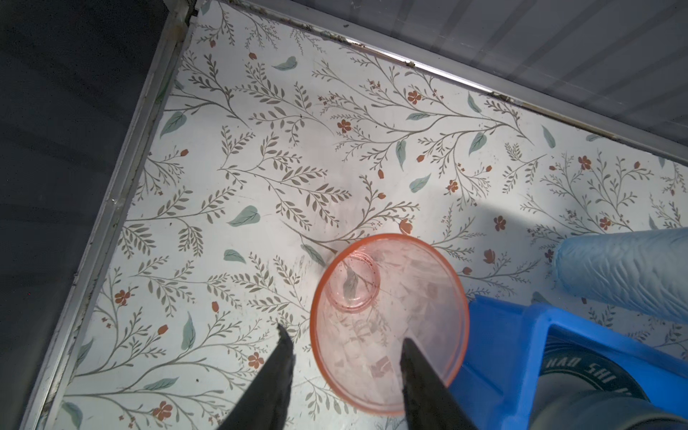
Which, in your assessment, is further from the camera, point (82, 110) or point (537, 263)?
point (537, 263)

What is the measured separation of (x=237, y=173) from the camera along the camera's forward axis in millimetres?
256

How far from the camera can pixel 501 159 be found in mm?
297

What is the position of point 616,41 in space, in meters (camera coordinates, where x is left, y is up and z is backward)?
(-0.289, 0.173, -0.257)

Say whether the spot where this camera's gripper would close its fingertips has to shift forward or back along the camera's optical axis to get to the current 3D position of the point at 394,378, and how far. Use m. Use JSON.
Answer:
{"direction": "forward", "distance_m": 0.031}

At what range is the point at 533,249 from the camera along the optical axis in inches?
11.47

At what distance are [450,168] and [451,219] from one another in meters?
0.056

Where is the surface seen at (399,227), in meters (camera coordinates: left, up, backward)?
(-0.061, -0.013, -0.273)

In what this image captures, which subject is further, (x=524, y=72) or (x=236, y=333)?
(x=524, y=72)

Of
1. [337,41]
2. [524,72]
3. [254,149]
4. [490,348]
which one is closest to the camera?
[490,348]

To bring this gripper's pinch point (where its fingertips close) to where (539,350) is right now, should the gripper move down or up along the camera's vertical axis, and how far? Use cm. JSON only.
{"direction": "down", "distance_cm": 4.3}

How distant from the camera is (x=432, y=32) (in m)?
0.300

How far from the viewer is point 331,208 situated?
26.5 centimetres

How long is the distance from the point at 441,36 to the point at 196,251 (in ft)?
1.210

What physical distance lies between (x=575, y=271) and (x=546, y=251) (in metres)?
0.032

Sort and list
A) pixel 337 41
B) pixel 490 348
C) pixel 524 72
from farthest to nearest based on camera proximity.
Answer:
pixel 524 72 → pixel 337 41 → pixel 490 348

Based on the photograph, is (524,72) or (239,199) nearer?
(239,199)

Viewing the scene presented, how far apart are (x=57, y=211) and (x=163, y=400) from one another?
19.7cm

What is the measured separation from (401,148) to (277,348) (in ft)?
0.799

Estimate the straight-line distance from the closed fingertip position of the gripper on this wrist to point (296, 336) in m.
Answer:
0.173

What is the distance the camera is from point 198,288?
0.787 ft

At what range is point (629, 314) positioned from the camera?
30.1cm

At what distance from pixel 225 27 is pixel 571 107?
0.456 meters

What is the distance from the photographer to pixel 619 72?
0.287 metres

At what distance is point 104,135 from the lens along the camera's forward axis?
0.260 m

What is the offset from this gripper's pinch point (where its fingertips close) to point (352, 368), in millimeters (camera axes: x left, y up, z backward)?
(-5, -21, -28)

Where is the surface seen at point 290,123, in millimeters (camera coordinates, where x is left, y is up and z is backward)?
(60, 95, -268)
